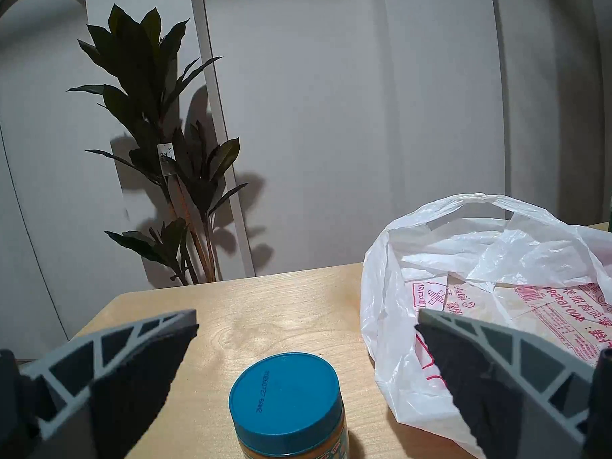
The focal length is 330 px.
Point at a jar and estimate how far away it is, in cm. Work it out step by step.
Pixel: (287, 415)
Edges: (239, 442), (345, 422)
Apparent span = sqrt((345 - 239)^2 + (442 - 422)^2) = 108 px
Actual span: about 6.7 cm
Depth = focal length * actual span / apparent span = 330 * 6.7 / 108 = 20.5 cm
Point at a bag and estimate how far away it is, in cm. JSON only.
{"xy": [586, 288], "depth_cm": 38.6}
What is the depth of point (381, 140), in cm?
160.8
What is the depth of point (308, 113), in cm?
157.4
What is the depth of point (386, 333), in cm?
29.2
